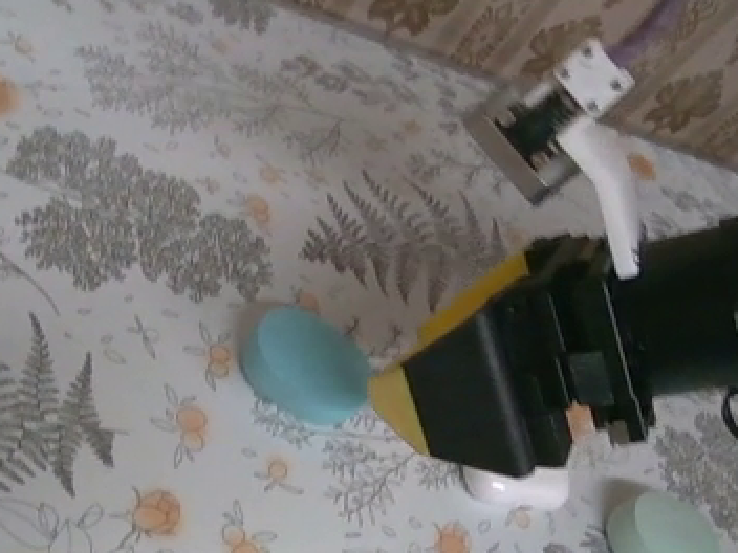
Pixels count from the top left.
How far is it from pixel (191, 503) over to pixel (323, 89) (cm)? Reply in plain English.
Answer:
Somewhere around 28.9 cm.
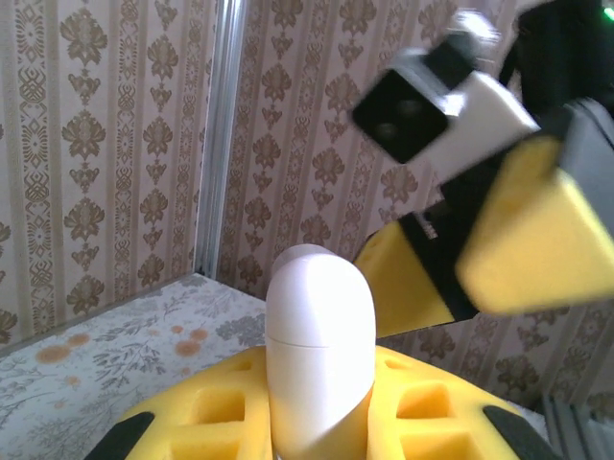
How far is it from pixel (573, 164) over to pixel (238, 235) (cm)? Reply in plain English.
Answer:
Somewhere around 79.0 cm.
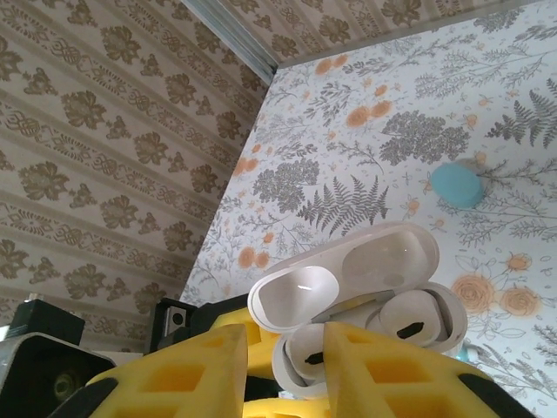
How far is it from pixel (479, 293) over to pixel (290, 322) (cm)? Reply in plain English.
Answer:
Somewhere around 32.2 cm.
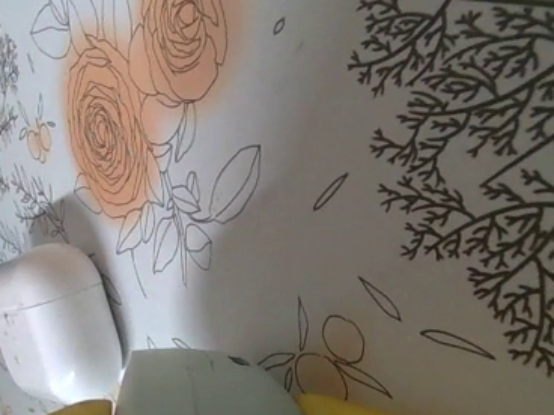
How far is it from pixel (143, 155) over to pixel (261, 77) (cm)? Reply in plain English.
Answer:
Somewhere around 4.3 cm.
